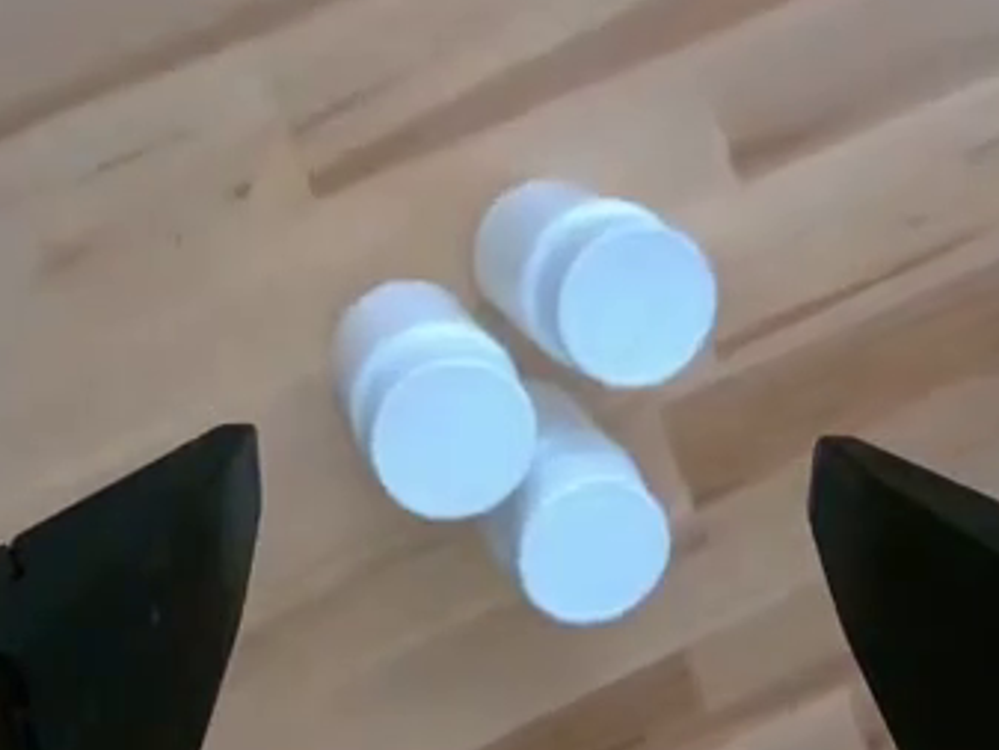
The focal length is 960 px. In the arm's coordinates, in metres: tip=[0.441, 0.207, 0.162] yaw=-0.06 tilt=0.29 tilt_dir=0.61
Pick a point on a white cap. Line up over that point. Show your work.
White cap: pixel (434, 395)
Spot straight below the gripper: (391, 313)
Gap right in the picture ≈ 0.004 m
Gap up in the picture ≈ -0.012 m
Picture right, in the arm's axes = (cos(yaw), sin(yaw)) = (cos(-0.06), sin(-0.06)) = (0.998, -0.060)
Picture up, in the arm's axes = (-sin(yaw), cos(yaw)) = (0.060, 0.998)
Move = gap right · picture right + gap up · picture up = 0.004 · (0.998, -0.060) + (-0.012) · (0.060, 0.998) = (0.003, -0.012) m
New position = tip + move = (0.441, 0.207) + (0.003, -0.012) = (0.444, 0.195) m
Length of the move = √(0.003² + (-0.012)²) = 0.012 m
Already lined up (within 0.02 m)? 0.012 < 0.02, so yes
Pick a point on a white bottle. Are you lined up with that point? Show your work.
White bottle: pixel (591, 274)
Spot straight below the gripper: (391, 313)
Gap right in the picture ≈ 0.037 m
Gap up in the picture ≈ 0.012 m
Picture right, in the arm's axes = (cos(yaw), sin(yaw)) = (cos(-0.06), sin(-0.06)) = (0.998, -0.060)
Picture up, in the arm's axes = (-sin(yaw), cos(yaw)) = (0.060, 0.998)
Move = gap right · picture right + gap up · picture up = 0.037 · (0.998, -0.060) + 0.012 · (0.060, 0.998) = (0.038, 0.010) m
New position = tip + move = (0.441, 0.207) + (0.038, 0.010) = (0.479, 0.217) m
Length of the move = √(0.038² + 0.010²) = 0.039 m
Lined up (within 0.02 m)? 0.039 ≥ 0.02, so no
